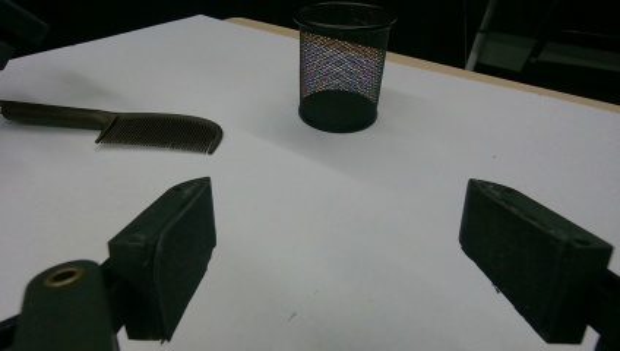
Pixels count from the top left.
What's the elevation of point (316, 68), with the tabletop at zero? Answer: It's 6.1 centimeters up.
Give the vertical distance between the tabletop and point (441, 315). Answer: Its height is 0.0 centimeters.
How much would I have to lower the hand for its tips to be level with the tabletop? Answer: The drop is 9.4 centimeters.
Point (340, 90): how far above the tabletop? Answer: It's 4.5 centimeters up.
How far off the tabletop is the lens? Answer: It's 17.2 centimeters up.
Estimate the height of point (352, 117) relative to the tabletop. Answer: Its height is 1.7 centimeters.
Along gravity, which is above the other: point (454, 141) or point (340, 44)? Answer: Point (340, 44) is higher.
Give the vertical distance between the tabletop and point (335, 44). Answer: It's 8.5 centimeters up.
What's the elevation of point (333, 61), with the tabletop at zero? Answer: It's 7.0 centimeters up.
